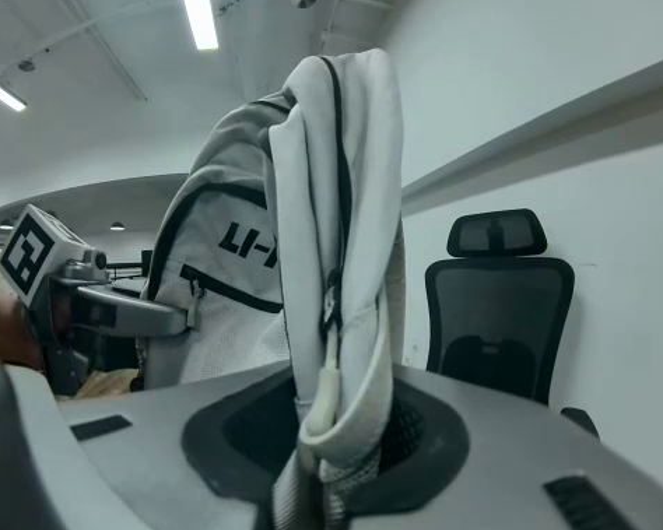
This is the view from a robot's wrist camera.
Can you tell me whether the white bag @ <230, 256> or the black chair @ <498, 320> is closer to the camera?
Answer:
the white bag
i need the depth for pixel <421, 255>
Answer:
137.4 cm
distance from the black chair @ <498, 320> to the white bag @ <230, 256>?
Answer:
81.0 cm
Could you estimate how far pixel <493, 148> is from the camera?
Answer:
67.7 cm
